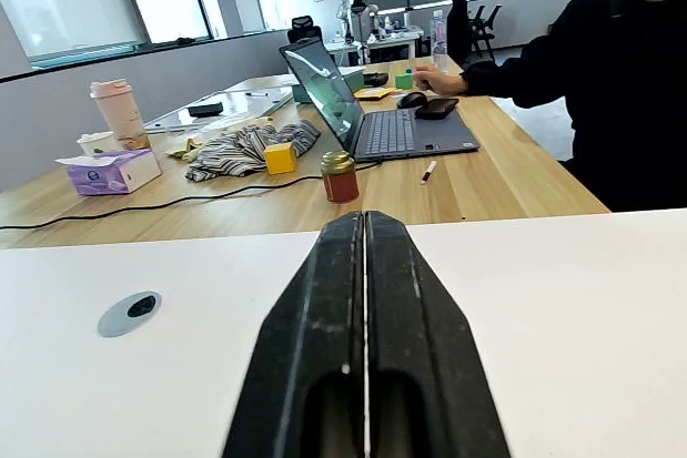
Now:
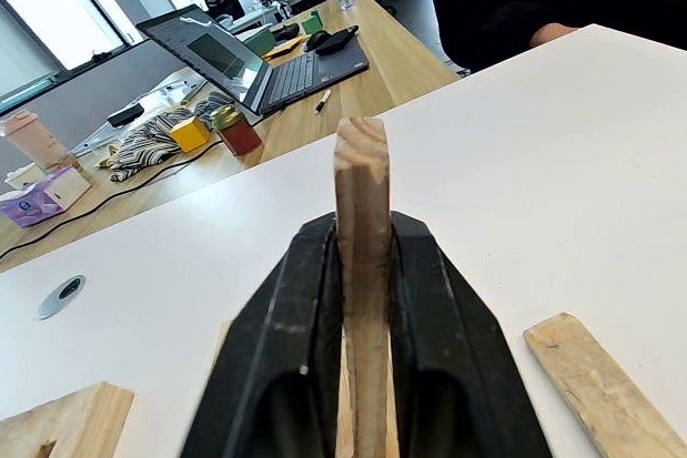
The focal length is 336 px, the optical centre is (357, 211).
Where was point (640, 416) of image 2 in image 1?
out of view
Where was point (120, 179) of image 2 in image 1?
[196, 179]
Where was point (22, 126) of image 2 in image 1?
[115, 95]
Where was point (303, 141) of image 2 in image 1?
[410, 212]
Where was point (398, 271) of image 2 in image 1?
on the gripper
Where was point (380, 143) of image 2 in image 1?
moved
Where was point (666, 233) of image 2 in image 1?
out of view
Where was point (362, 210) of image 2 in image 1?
moved
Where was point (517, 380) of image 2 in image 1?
on the gripper
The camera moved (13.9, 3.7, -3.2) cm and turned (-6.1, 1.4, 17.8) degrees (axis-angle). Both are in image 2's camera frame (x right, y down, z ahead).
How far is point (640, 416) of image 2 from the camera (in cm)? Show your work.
In image 1: out of view, so can't triangulate
Depth by eye ≈ 12.6 cm
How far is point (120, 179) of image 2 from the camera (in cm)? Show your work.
In image 1: (196, 179)
Lens distortion: small
With the camera's turn undone = (196, 179) rotated by (6.1, -1.4, -17.8) degrees = (177, 196)
Disparity in x = 177 − 120 = 57 px
Pixels from centre = 177 − 357 = -180 px
Depth = (focal length × move right − pixels from centre × move ahead) ÷ disparity = (336 × 13.9 − (-180) × (-3.2)) ÷ 57 = (4670.4 − 576) ÷ 57 = 4094.4 ÷ 57 = 71.8 cm
